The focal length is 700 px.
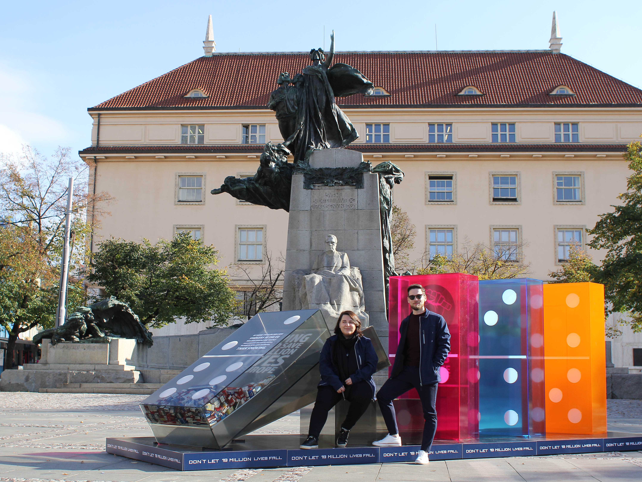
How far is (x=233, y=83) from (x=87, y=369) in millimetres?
33301

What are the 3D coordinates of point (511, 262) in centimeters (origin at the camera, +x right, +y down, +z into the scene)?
(1123, 124, 4156)

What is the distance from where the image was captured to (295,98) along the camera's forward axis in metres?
13.0

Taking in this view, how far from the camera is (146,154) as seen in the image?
44323 millimetres

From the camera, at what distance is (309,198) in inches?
461

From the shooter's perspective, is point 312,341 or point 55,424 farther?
point 55,424

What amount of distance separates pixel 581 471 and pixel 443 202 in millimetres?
39437

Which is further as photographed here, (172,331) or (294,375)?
(172,331)

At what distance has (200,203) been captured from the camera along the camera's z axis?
146 feet

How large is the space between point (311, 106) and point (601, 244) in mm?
18929

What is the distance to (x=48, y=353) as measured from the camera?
1883 centimetres

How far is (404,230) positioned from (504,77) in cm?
1675

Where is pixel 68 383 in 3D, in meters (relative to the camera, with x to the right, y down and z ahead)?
(-6.46, 3.62, 17.85)

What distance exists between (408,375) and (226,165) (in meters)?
39.5

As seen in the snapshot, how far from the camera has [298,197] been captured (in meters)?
11.7

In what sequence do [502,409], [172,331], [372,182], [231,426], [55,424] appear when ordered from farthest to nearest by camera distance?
[172,331] → [372,182] → [55,424] → [502,409] → [231,426]

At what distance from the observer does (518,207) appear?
43.9 m

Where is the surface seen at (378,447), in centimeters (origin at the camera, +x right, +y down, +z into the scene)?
(46, 166, 567)

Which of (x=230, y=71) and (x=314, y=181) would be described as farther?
(x=230, y=71)

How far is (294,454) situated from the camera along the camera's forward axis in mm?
5502

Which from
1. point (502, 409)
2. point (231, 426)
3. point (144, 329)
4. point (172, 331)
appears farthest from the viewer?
point (172, 331)

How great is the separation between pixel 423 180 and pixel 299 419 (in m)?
35.0

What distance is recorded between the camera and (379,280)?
11237mm
